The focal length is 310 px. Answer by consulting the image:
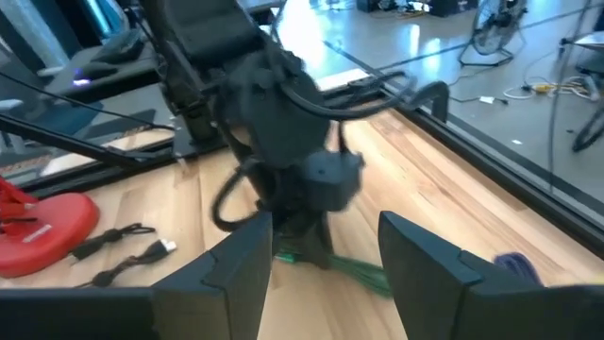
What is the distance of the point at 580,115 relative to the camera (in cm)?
182.5

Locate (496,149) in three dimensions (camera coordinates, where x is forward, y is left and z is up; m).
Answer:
(1.720, -1.116, 0.129)

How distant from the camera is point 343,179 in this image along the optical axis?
0.26 metres

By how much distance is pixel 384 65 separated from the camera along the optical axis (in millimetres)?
2947

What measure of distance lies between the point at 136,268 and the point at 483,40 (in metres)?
3.07

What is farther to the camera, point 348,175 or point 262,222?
point 348,175

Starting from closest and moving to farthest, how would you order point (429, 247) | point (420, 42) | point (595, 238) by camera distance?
point (429, 247) < point (595, 238) < point (420, 42)

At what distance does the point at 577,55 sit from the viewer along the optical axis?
2206 millimetres

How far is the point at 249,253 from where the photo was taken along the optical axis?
7.1cm

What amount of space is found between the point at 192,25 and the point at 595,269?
430 millimetres

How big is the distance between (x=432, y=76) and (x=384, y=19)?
2.03 meters

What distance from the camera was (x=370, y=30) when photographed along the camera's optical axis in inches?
152.60

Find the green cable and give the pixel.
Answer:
[363,275]

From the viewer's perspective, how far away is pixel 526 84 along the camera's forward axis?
2.21 m

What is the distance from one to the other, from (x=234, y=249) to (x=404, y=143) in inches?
18.79

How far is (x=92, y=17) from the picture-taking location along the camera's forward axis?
4332mm

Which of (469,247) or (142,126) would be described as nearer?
(469,247)

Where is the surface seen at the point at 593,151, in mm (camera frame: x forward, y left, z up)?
(1578, -1525, 109)
